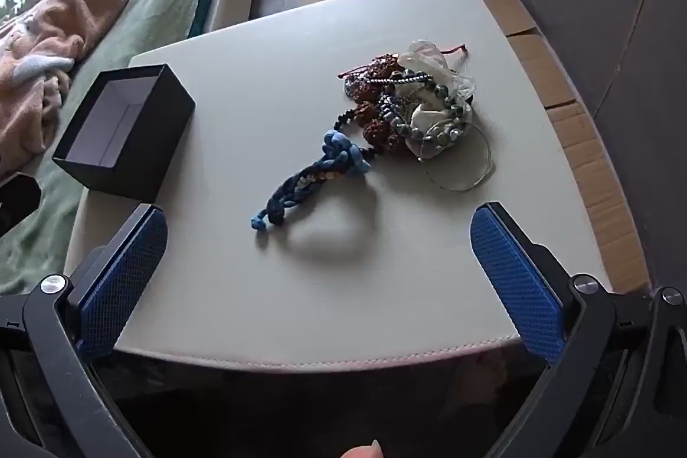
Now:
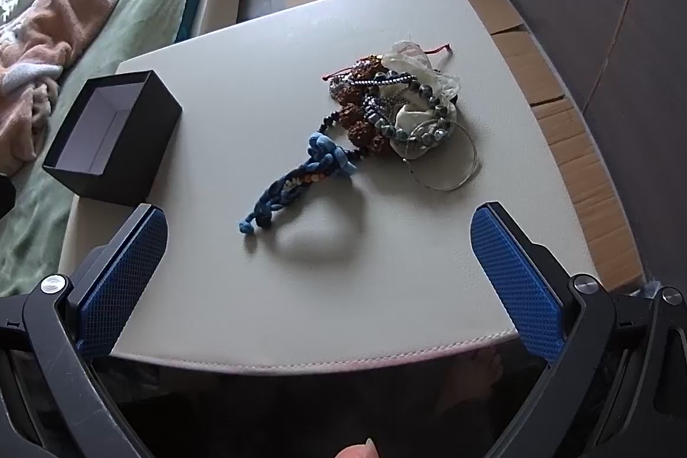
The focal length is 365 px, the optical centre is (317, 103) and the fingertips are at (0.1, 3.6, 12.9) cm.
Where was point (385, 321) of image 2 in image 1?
[396, 321]
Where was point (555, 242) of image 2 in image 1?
[569, 246]
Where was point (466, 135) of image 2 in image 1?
[481, 136]
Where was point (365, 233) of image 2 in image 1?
[378, 231]
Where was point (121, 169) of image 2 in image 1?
[132, 162]
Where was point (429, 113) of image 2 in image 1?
[445, 113]
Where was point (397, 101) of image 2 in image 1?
[413, 100]
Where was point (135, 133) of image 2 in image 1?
[147, 126]
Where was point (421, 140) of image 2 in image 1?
[436, 139]
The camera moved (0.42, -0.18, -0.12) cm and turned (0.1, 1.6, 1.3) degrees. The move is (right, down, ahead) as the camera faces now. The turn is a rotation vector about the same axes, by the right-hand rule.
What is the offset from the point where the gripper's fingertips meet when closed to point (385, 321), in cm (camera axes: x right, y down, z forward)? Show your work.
In image 1: (396, 321)
Lens distortion: too large to triangulate
Estimated depth ≈ 18.5 cm
Right of the camera ≈ 4.1 cm
Down from the camera ≈ 12.9 cm
From the fingertips = (right, down, depth) - fingertips = (4.1, 12.9, 18.5) - (0.1, 3.6, 12.9) = (4.0, 9.3, 5.6) cm
Would the fingertips close on that exact spot? no
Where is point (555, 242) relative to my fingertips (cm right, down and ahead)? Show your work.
In image 1: (569, 246)
Lens distortion: too large to triangulate
Estimated depth ≈ 17.8 cm
Right of the camera ≈ 14.8 cm
Down from the camera ≈ 8.6 cm
From the fingertips = (right, down, depth) - fingertips = (14.8, 8.6, 17.8) - (0.1, 3.6, 12.9) = (14.7, 5.0, 4.9) cm
Would the fingertips close on that exact spot? no
